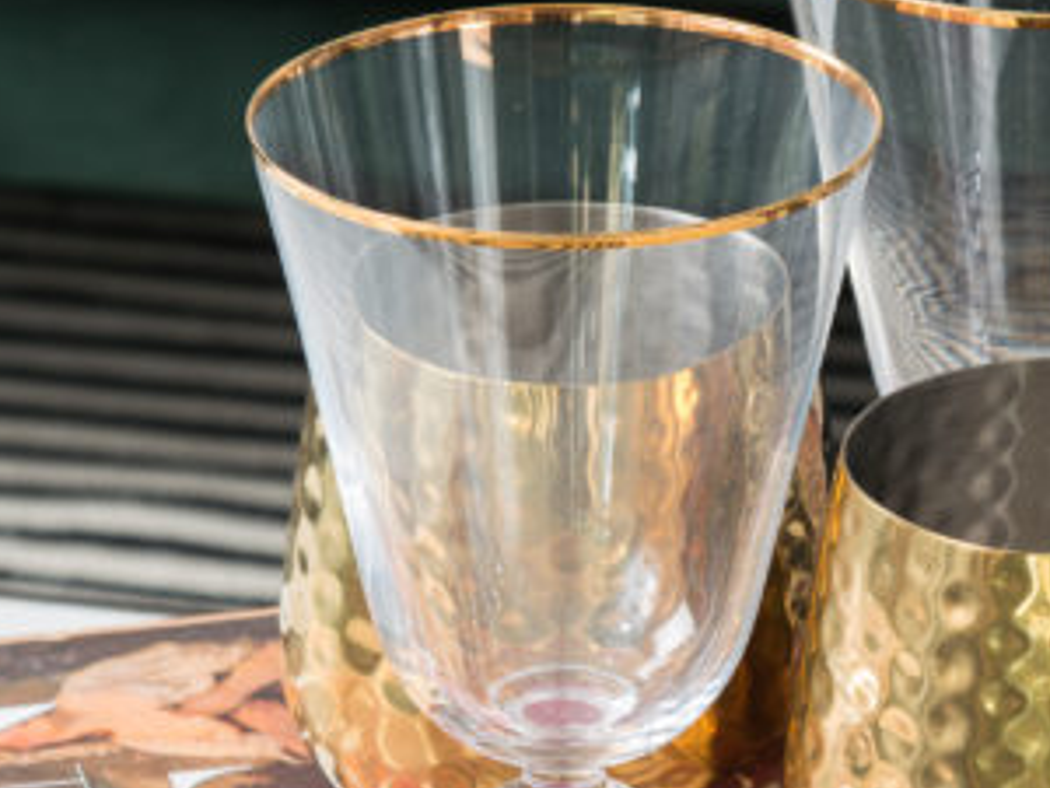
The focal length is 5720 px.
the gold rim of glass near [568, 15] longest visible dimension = 0.091m
